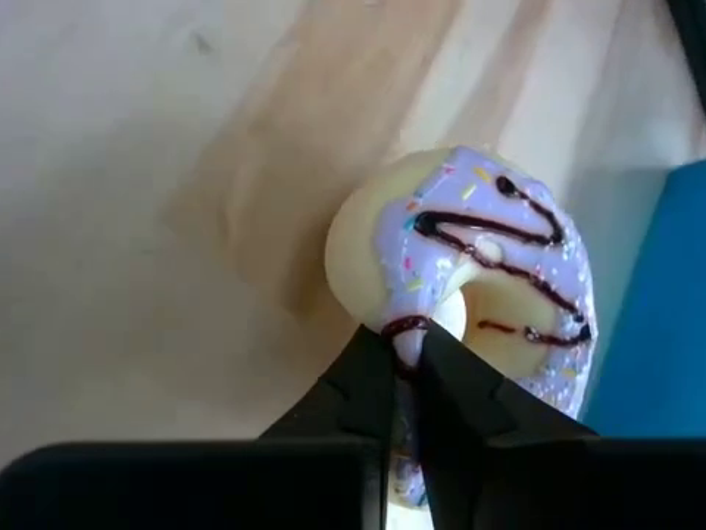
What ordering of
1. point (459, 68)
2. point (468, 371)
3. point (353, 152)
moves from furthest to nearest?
point (459, 68) > point (353, 152) > point (468, 371)

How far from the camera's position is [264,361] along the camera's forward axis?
0.365 ft

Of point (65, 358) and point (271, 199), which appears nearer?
point (65, 358)

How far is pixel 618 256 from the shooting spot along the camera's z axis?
0.827ft

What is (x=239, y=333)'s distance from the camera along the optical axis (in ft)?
0.352

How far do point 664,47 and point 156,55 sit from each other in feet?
1.139

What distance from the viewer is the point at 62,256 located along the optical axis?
0.279 feet

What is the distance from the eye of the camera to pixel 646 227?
282 millimetres

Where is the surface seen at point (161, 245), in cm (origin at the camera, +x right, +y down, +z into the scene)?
(-3.8, -0.4, 9.6)

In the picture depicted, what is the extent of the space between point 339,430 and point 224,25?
0.300 feet

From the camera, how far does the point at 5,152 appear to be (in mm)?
80

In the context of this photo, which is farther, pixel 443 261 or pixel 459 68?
pixel 459 68

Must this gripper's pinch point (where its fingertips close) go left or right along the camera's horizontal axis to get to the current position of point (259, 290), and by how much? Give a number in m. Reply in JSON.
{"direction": "left", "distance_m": 0.034}

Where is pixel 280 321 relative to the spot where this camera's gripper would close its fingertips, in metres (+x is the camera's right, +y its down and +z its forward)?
(-0.030, -0.004, 0.005)

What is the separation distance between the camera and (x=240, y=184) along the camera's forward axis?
0.108 m

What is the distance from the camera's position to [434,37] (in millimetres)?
155

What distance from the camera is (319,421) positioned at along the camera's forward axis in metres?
0.062

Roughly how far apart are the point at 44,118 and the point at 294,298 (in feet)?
0.203

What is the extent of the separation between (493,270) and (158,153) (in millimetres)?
76

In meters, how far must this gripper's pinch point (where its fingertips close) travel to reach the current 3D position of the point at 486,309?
0.024

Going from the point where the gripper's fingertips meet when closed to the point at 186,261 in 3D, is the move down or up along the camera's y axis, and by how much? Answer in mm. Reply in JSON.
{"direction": "up", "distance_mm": 19}

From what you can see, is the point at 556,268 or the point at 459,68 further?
the point at 459,68

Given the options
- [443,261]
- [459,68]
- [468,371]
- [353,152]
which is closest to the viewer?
[468,371]

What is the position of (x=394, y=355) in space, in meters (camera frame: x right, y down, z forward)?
(0.008, 0.017, 0.088)

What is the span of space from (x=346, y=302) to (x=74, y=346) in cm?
5.1

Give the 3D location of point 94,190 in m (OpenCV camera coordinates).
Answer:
(-0.048, -0.014, 0.089)

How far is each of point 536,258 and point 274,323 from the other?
63mm
